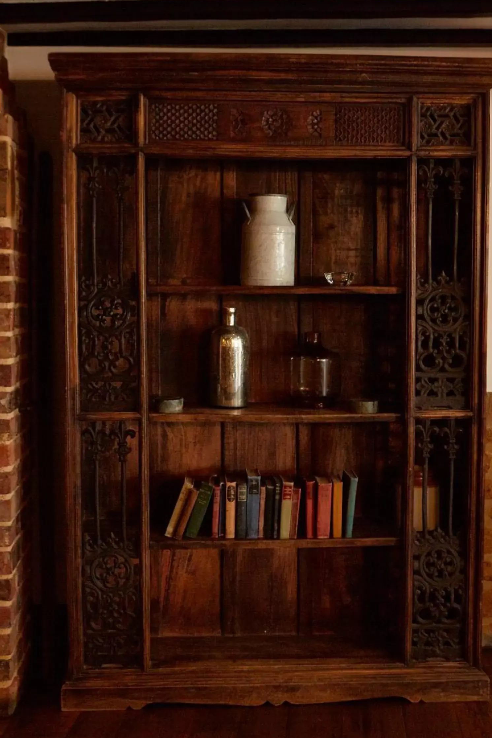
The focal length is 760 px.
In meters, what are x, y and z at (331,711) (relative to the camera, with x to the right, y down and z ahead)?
(0.30, 1.19, 2.71)

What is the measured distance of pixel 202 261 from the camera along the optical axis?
288cm

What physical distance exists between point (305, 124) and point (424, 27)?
65cm

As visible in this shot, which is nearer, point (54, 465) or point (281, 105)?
point (281, 105)

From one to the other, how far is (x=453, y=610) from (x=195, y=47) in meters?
2.32

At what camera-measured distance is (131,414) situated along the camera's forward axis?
103 inches

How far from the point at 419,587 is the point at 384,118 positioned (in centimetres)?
166

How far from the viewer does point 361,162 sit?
2.84 metres

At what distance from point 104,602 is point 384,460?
1173 mm

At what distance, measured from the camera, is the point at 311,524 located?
2789 mm

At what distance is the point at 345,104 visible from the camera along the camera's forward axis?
257 centimetres

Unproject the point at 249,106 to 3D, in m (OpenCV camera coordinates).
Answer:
(0.01, -0.90, 2.56)

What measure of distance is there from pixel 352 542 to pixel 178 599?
0.76m

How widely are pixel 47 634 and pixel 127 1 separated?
232 cm

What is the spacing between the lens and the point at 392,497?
295 cm

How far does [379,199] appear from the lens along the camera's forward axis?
2.86m

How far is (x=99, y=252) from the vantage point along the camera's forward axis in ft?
8.97

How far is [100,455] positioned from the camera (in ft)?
9.23

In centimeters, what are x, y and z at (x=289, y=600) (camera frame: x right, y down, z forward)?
(17, 91, 304)
